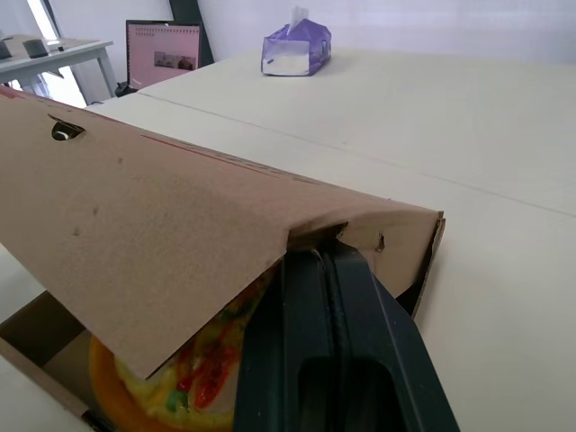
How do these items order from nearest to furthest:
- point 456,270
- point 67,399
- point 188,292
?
point 188,292 < point 67,399 < point 456,270

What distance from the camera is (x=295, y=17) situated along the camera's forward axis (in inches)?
24.47

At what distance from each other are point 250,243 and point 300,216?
0.041 feet

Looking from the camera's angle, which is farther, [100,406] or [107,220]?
[100,406]

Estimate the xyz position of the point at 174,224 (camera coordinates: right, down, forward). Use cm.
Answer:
(-2.6, 0.2, 8.2)

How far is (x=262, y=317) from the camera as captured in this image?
67 millimetres

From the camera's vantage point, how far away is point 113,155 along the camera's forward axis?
0.110 meters

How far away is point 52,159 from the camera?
114 mm

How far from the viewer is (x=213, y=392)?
0.183 metres

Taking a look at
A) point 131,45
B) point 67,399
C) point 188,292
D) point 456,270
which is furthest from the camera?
point 131,45

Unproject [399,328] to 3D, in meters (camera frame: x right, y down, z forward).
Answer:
(0.020, 0.021, 0.065)

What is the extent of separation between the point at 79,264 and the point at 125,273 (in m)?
0.015

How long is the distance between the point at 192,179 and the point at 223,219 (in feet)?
0.068

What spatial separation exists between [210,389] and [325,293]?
14.7cm

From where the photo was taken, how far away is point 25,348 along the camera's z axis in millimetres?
212

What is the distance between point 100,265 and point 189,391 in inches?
5.05

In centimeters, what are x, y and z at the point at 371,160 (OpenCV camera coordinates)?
(8.6, -5.7, 36.4)

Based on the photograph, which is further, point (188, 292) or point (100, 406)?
point (100, 406)

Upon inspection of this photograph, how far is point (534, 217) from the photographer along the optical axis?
0.887 ft

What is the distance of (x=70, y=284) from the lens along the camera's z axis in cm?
8.3

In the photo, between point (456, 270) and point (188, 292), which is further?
point (456, 270)

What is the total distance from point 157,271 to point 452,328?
18.1 centimetres

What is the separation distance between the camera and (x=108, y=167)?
10.6 cm
